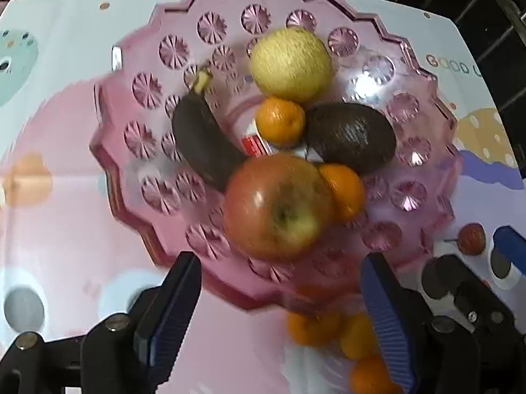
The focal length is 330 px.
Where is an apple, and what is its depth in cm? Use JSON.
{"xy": [279, 205], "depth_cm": 17.3}
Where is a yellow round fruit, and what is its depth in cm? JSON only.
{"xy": [292, 65], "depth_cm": 22.7}
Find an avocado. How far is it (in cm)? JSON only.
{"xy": [354, 135], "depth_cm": 23.4}
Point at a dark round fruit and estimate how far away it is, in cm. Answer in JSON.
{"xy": [470, 237], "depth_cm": 27.2}
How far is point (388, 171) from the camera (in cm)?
26.6
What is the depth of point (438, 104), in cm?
25.8
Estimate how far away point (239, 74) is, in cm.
28.8
